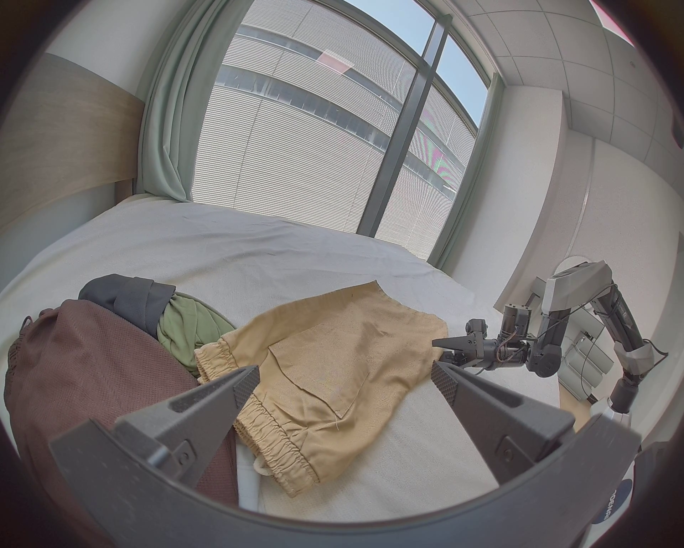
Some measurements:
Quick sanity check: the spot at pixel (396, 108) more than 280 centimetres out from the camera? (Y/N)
N
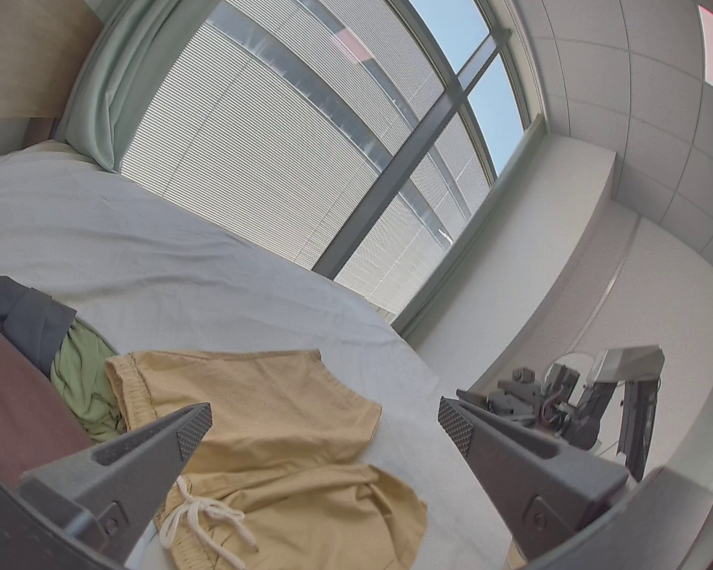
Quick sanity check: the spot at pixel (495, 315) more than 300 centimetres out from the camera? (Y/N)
N
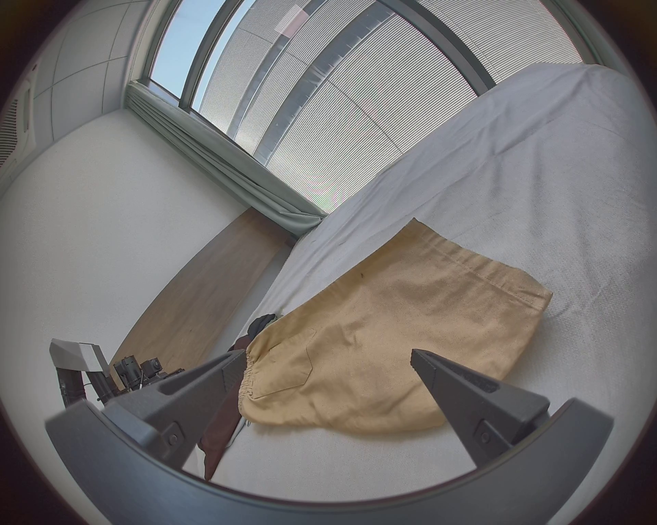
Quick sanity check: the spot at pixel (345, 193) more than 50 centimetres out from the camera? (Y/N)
Y
